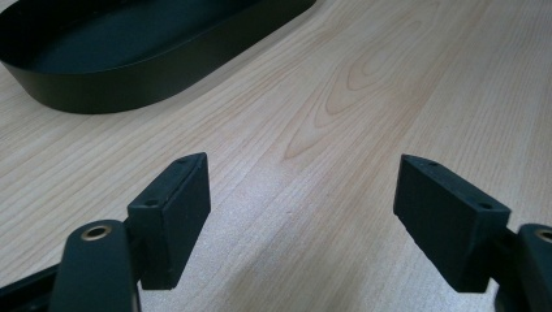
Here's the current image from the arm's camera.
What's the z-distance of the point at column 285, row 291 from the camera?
roughly 4.6 in
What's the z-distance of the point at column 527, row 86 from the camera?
roughly 7.8 in
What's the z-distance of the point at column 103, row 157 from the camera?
roughly 6.3 in
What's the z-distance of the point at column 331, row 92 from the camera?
roughly 7.7 in
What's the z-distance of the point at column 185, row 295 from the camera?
roughly 4.6 in
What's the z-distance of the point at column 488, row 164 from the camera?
roughly 6.2 in
